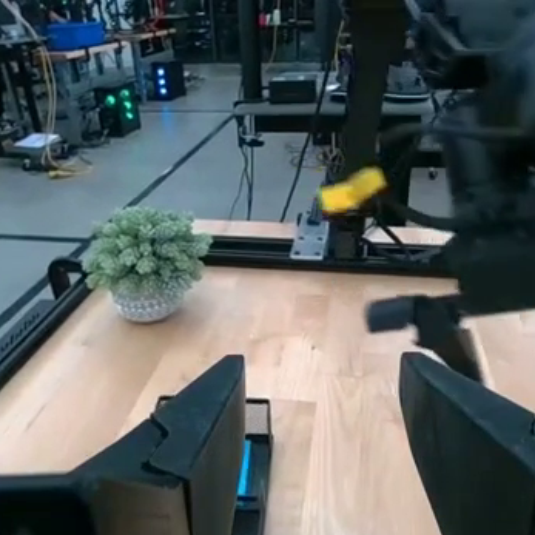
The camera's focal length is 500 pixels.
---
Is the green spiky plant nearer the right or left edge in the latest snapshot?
Left
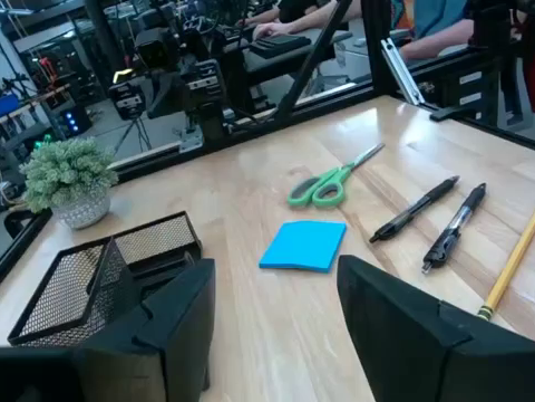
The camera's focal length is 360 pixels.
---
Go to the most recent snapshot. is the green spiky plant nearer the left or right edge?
Left
